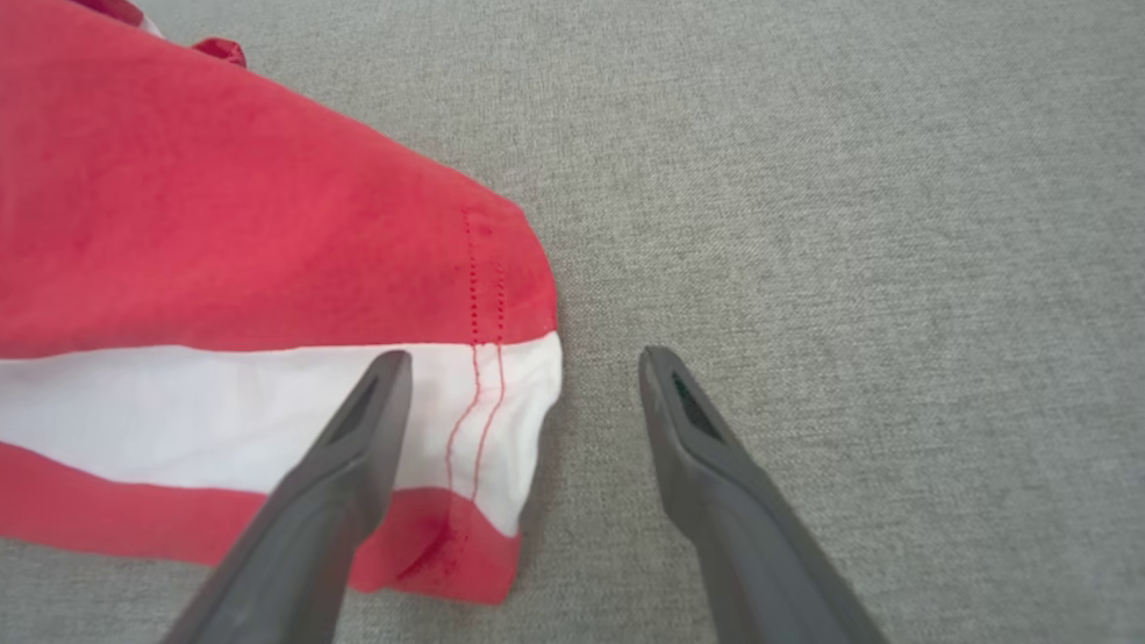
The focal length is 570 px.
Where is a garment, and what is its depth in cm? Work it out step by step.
Location: (90, 226)
Edge pixels: (128, 556), (200, 43)
Apparent size = sqrt((200 - 128)^2 + (556 - 43)^2) = 518 px
Physical size ≈ 12.3 cm
Distance from the camera = focal length * physical size / apparent size = 570 * 12.3 / 518 = 13.5 cm
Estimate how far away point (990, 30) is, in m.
0.159
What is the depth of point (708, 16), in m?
0.182
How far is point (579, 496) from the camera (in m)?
0.118
